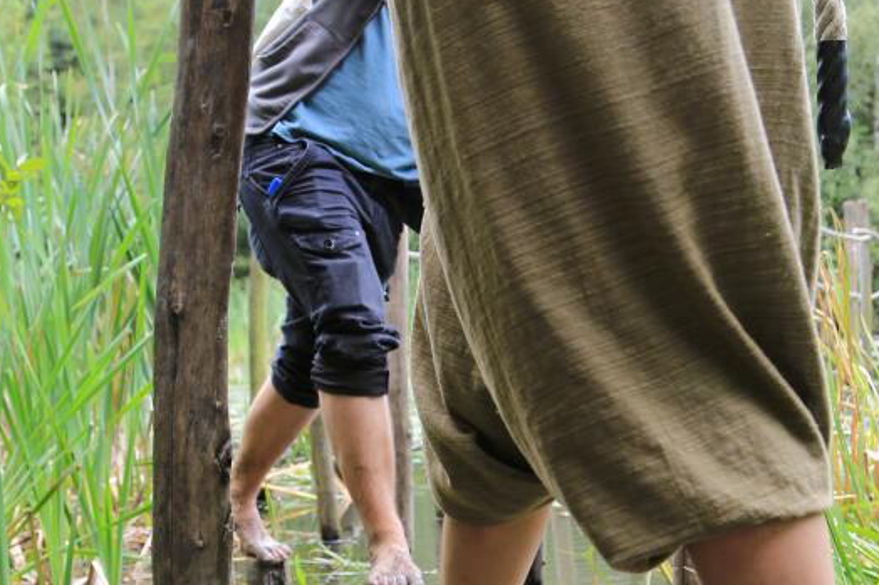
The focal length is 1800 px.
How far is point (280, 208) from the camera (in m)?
3.17
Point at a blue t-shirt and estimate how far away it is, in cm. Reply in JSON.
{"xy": [361, 109], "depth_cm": 318.3}
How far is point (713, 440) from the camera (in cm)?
181.4
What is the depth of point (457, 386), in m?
2.02
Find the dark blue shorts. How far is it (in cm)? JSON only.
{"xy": [326, 262], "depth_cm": 312.3}
